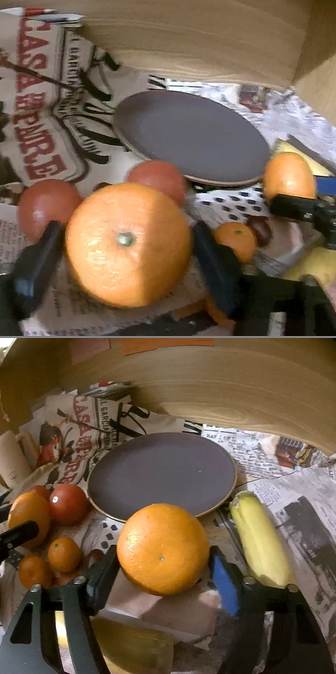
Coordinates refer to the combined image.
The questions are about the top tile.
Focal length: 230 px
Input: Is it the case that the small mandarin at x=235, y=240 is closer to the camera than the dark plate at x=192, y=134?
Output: Yes.
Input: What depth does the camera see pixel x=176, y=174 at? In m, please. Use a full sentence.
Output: The estimated depth of pixel x=176, y=174 from the camera is 0.160 metres.
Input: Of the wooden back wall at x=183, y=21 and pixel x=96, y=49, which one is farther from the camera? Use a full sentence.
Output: Comparing how far pixel x=96, y=49 and the wooden back wall at x=183, y=21 are from the camera, the farther is the wooden back wall at x=183, y=21.
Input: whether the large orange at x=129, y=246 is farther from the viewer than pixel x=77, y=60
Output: No.
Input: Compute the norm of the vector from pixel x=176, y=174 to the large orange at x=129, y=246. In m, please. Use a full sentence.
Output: The distance separating pixel x=176, y=174 and the large orange at x=129, y=246 is roughly 0.079 metres.
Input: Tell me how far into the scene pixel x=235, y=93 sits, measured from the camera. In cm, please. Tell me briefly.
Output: Looking through the camera, pixel x=235, y=93 is about 45.5 centimetres away.
